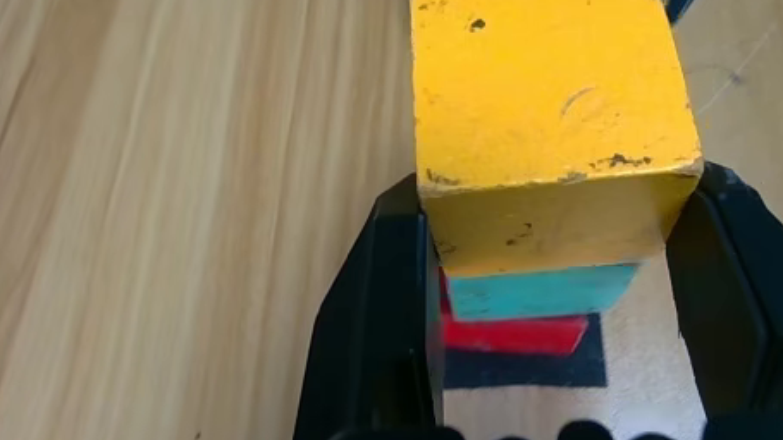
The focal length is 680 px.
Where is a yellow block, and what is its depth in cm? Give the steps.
Pixel: (558, 79)
Edge pixels: (414, 133), (687, 106)
Apparent size = sqrt((687 - 414)^2 + (133 - 106)^2) = 274 px
Physical size: about 4.1 cm
Depth = focal length * physical size / apparent size = 680 * 4.1 / 274 = 10.2 cm
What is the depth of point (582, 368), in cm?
20.4
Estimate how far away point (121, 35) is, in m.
0.264
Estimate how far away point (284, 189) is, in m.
0.233
